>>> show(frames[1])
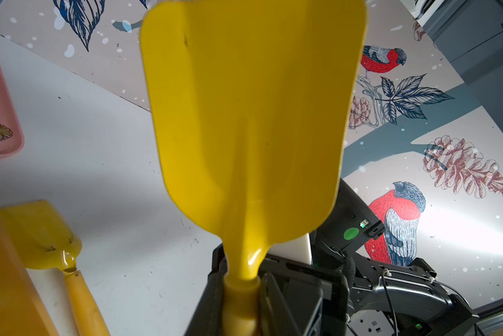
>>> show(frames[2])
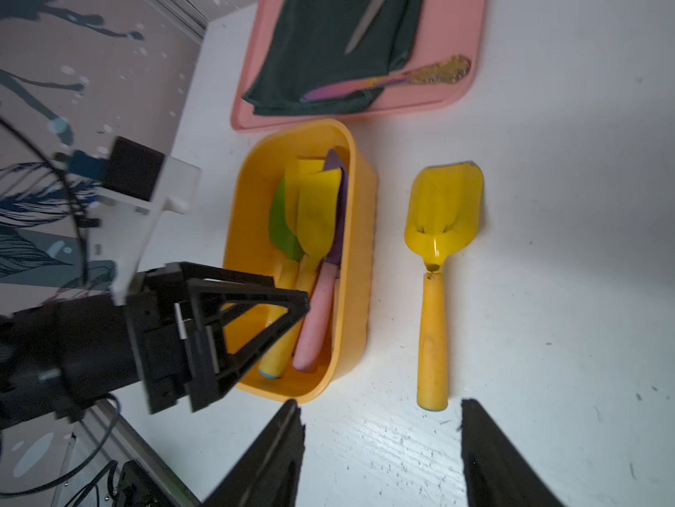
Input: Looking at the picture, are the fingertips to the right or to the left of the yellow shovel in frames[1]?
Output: right
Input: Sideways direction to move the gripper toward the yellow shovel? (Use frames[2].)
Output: right
